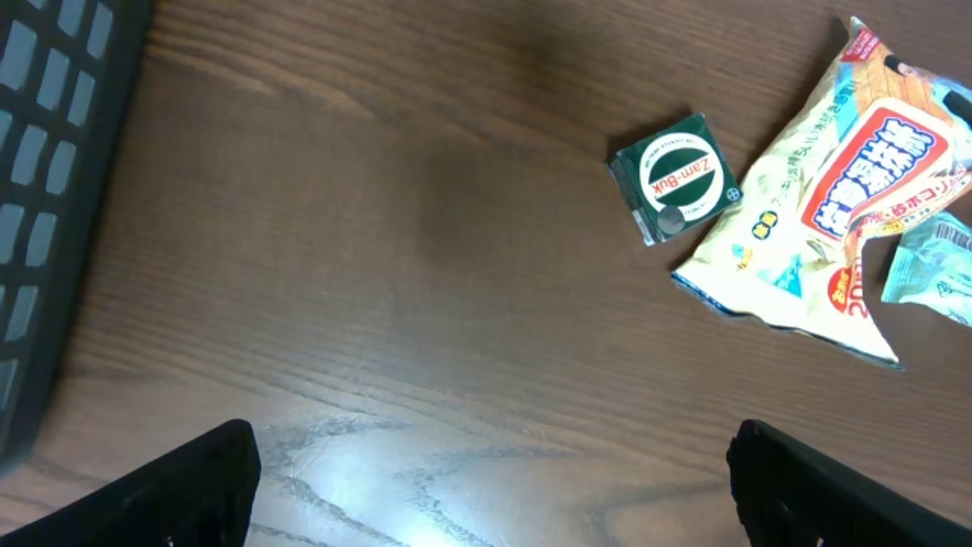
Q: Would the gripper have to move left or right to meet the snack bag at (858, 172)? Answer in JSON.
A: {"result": "right"}
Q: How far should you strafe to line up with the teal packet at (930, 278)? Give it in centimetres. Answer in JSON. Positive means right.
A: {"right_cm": 30.9}
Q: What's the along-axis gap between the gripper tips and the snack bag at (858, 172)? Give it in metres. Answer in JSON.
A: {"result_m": 0.217}
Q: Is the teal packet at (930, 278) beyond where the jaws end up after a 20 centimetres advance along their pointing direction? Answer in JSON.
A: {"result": true}
